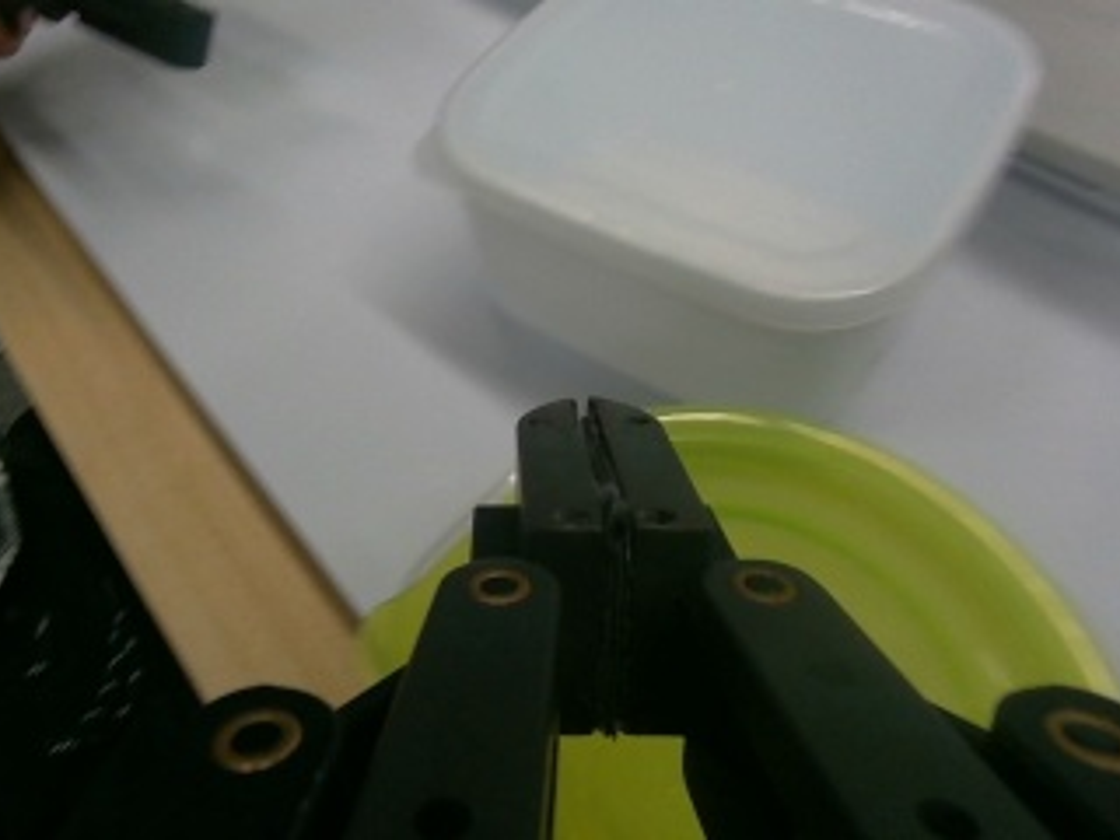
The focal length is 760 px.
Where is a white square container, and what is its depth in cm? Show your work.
Pixel: (722, 155)
Edge pixels: (470, 208), (974, 208)
Span in the image = 974 - 470 = 504 px
Real span: about 11.3 cm
Depth = focal length * real span / span in the image = 760 * 11.3 / 504 = 17.0 cm
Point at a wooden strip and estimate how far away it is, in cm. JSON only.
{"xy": [253, 614], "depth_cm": 21.4}
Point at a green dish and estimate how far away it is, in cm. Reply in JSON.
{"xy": [824, 505], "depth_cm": 16.2}
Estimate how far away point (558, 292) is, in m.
0.203
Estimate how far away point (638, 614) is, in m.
0.078
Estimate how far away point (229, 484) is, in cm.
23.7
